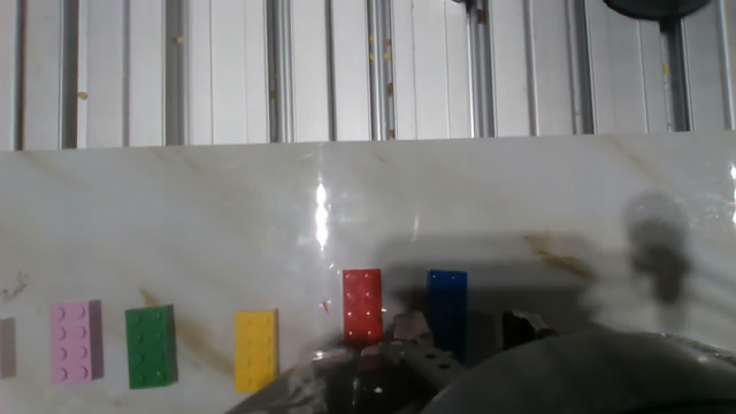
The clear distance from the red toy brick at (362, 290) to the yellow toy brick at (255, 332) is 1.1 inches.
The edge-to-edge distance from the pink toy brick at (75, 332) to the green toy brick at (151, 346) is 0.5 inches.
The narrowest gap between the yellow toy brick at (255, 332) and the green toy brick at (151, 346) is 1.0 inches.
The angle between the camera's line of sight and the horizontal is 83°.
